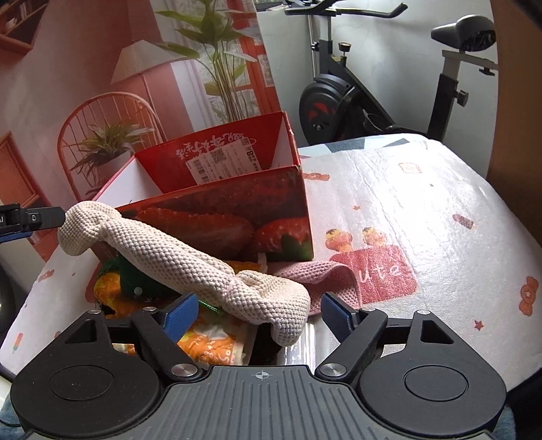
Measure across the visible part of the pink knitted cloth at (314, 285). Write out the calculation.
Real span ≈ 5.4 cm
Edge pixels: (314, 261), (316, 313)
Apparent span = √((316 - 314)² + (313 - 261)²) = 52 px
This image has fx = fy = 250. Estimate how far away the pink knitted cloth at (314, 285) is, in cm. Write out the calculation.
Depth = focal length × real span / apparent span = 250 × 5.4 / 52 = 26.0 cm
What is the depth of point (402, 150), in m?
0.463
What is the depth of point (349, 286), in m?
0.259
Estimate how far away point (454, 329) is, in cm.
18.3
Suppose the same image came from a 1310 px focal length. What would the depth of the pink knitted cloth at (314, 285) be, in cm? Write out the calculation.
Depth = focal length × real span / apparent span = 1310 × 5.4 / 52 = 136.0 cm
